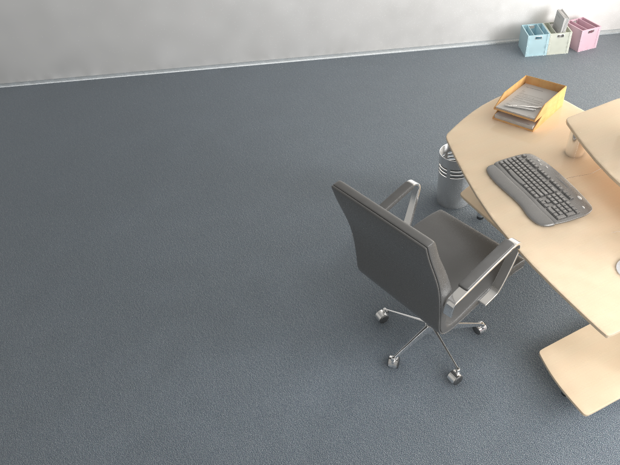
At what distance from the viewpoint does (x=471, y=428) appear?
236cm

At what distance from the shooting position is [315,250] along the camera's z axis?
3.29m

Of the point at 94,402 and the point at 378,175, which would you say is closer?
the point at 94,402

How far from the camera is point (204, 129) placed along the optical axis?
4506 mm

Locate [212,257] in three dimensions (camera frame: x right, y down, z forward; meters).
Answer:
(-0.61, 0.15, 3.35)

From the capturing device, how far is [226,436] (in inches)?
96.8

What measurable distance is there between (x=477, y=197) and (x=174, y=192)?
2.30 m

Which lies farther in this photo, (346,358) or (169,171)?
(169,171)

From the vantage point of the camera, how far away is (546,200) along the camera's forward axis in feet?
7.44

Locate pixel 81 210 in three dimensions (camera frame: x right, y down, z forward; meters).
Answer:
(-1.65, -0.16, 3.86)

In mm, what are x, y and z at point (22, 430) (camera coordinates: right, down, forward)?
(-1391, 960, 2599)

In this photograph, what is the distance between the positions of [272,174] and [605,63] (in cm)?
303

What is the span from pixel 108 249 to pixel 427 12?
11.5ft

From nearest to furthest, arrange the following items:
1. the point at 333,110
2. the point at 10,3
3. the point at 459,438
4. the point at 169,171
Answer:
the point at 459,438 → the point at 169,171 → the point at 333,110 → the point at 10,3

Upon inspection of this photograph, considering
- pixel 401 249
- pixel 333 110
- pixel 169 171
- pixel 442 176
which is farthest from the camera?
pixel 333 110

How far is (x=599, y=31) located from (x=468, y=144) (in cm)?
298

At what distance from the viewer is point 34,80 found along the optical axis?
5.57 m

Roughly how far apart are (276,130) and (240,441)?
2631 millimetres

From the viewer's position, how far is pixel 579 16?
4.88 metres

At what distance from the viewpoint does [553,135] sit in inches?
104

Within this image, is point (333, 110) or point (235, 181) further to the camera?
point (333, 110)

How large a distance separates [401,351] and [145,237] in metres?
1.90

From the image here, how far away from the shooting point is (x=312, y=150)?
4.10m
